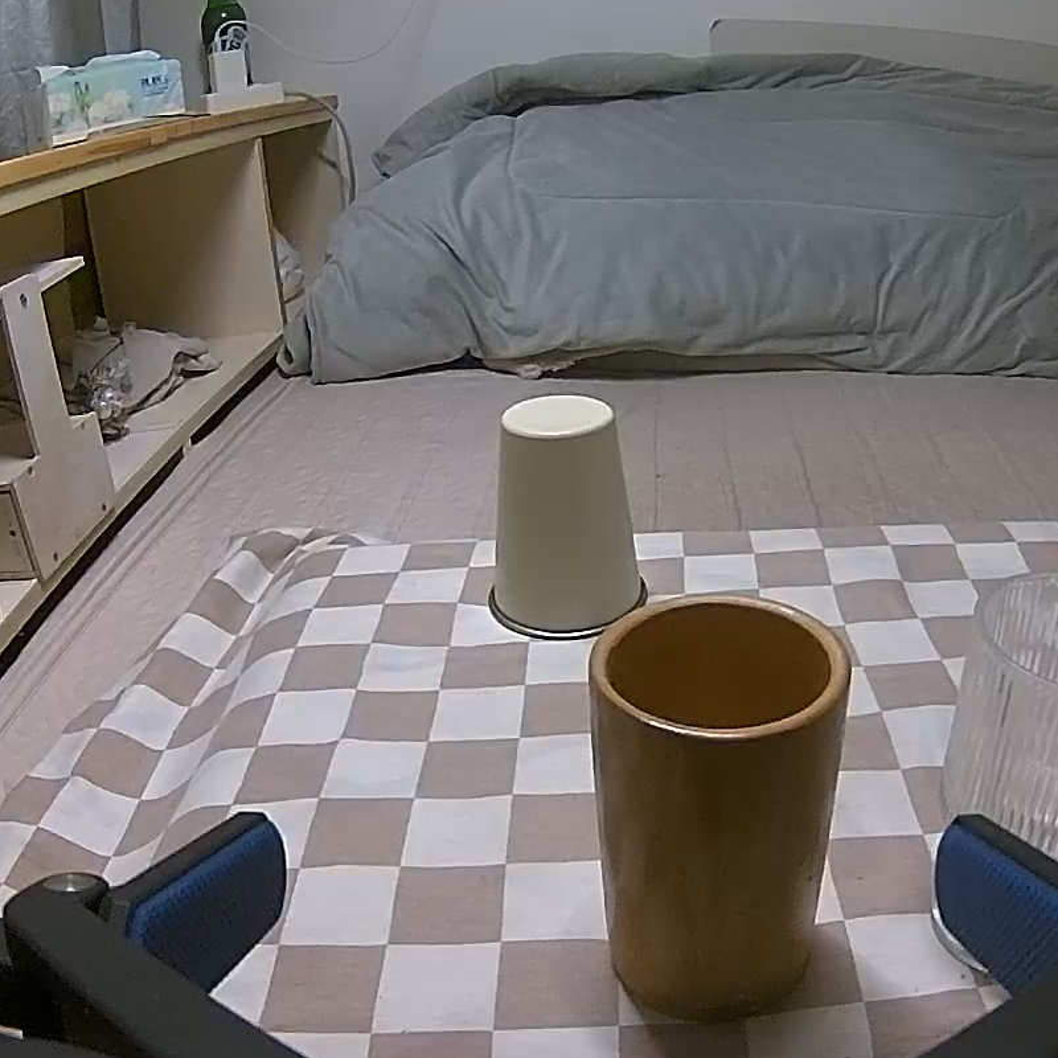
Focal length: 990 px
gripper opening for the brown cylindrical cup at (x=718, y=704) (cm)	6.5
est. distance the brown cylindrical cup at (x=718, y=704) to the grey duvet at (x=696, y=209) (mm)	912
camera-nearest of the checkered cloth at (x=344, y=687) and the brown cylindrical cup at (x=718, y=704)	brown cylindrical cup
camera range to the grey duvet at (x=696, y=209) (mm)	1079
